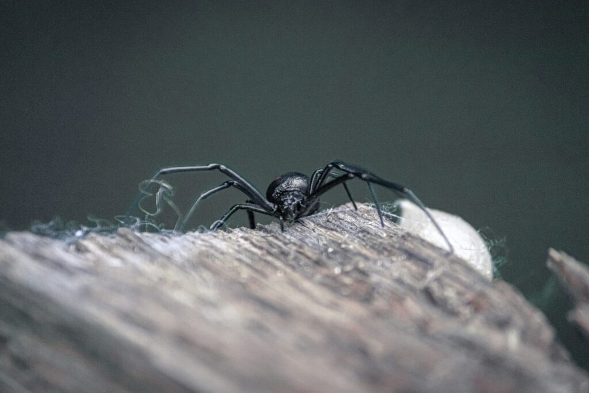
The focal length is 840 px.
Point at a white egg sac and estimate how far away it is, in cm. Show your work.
Pixel: (452, 232)
Edge pixels: (395, 202), (492, 262)
Apparent size = sqrt((492 - 395)^2 + (262 - 202)^2) = 114 px
True size ≈ 1.4 cm
Depth = focal length * true size / apparent size = 840 * 1.4 / 114 = 10.3 cm
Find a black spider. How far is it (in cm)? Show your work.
Pixel: (290, 194)
Edge pixels: (139, 194), (424, 205)
Apparent size = sqrt((424 - 139)^2 + (205 - 194)^2) = 285 px
True size ≈ 3.5 cm
Depth = focal length * true size / apparent size = 840 * 3.5 / 285 = 10.3 cm
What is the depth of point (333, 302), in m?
0.073
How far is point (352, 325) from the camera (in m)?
0.070
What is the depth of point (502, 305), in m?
0.074
